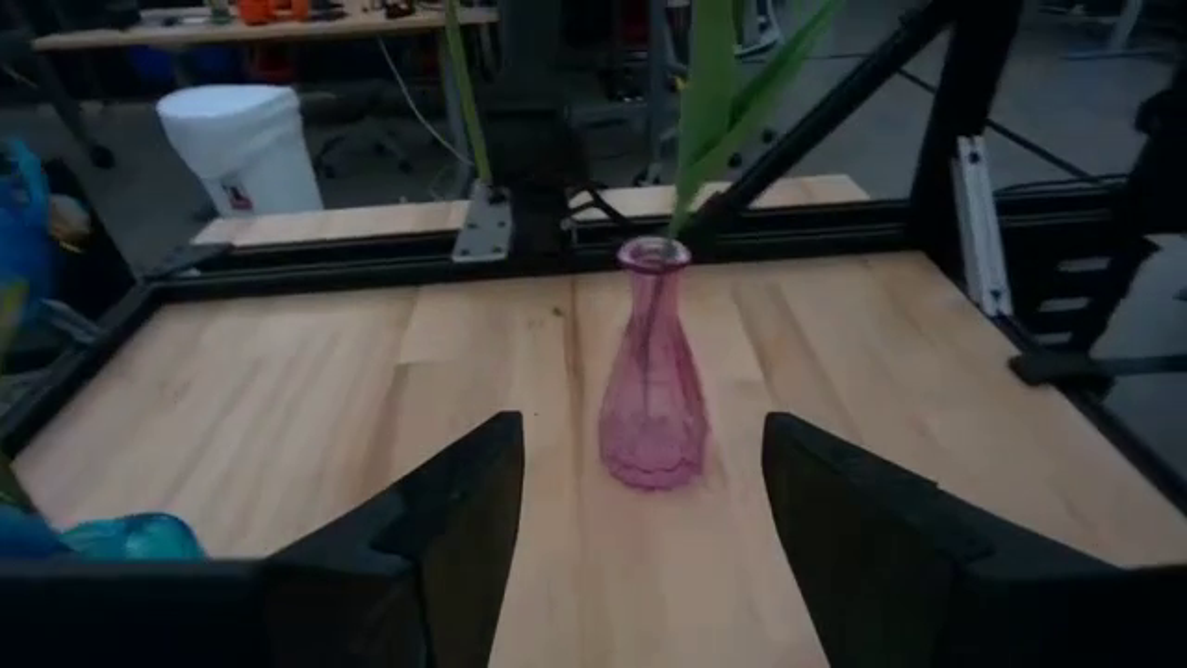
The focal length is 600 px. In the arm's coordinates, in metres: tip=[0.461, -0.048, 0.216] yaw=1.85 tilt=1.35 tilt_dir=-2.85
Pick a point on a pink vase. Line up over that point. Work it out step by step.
Pink vase: pixel (653, 379)
Where the gripper would land: below the picture
Gap right in the picture ≈ 0.013 m
Gap up in the picture ≈ 0.178 m
Picture right, in the arm's axes = (cos(yaw), sin(yaw)) = (cos(1.85), sin(1.85)) = (-0.276, 0.961)
Picture up, in the arm's axes = (-sin(yaw), cos(yaw)) = (-0.961, -0.276)
Move = gap right × picture right + gap up × picture up = 0.013 × (-0.276, 0.961) + 0.178 × (-0.961, -0.276) = (-0.175, -0.037) m
Target = tip + move = (0.461, -0.048) + (-0.175, -0.037) = (0.286, -0.085) m
Length of the move = √((-0.175)² + (-0.037)²) = 0.179 m
Lined up to begin with (within 0.02 m)? 0.179 ≥ 0.02, so no
